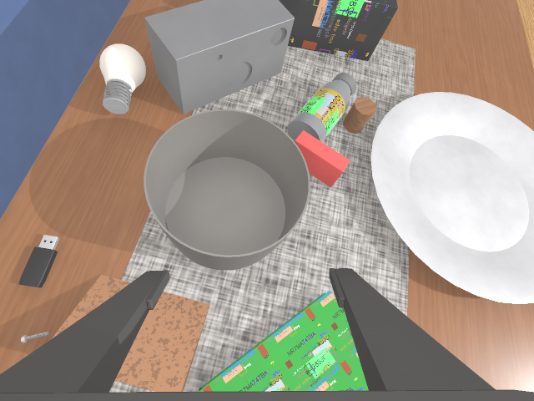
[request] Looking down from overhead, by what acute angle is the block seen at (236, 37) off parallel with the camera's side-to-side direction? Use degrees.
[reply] approx. 35°
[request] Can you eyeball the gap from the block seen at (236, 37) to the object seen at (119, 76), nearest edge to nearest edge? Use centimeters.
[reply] approx. 1.0 cm
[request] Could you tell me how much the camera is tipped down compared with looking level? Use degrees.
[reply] approx. 65°
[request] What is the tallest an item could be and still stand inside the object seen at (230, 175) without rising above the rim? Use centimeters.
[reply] approx. 7.2 cm
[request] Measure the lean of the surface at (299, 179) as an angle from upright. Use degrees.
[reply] approx. 3°
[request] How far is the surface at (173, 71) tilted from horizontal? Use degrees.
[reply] approx. 90°
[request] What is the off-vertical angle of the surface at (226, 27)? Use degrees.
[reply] approx. 90°
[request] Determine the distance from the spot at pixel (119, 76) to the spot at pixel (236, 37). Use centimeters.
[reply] approx. 12.8 cm
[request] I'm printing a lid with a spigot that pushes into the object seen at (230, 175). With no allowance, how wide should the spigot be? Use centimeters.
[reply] approx. 13.0 cm
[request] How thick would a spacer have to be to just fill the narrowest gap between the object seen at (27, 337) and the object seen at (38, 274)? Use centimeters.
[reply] approx. 3.6 cm
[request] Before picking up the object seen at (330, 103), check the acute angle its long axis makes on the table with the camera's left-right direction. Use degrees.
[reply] approx. 56°
